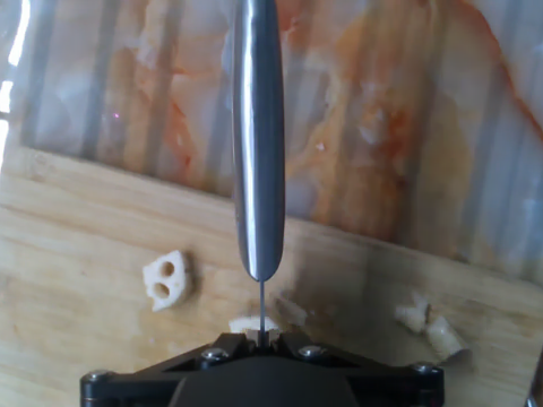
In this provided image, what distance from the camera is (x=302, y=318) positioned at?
30.3cm

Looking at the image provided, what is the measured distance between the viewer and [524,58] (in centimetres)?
30.3

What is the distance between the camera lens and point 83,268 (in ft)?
1.022

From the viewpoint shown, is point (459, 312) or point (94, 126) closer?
point (459, 312)

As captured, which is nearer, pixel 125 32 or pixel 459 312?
pixel 459 312

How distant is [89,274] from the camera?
0.311m

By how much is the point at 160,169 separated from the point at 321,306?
0.431 feet

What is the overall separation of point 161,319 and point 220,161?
0.103 m

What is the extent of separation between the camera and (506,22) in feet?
0.992

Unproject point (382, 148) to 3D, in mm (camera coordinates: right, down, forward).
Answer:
(68, -34, 311)

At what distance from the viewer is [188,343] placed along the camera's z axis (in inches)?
12.18

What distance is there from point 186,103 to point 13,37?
0.387 feet

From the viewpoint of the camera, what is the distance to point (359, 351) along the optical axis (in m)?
0.303

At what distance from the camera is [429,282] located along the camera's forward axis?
11.72 inches

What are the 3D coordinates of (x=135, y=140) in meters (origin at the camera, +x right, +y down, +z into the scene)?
(-0.086, -0.040, 0.322)

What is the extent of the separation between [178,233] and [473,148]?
18.4cm

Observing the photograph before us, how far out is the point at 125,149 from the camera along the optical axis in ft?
1.059

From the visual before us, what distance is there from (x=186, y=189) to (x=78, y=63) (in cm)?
10.6

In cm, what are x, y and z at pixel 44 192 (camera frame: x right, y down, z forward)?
(-13.7, -0.7, 31.0)

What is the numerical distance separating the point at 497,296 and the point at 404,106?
123 millimetres
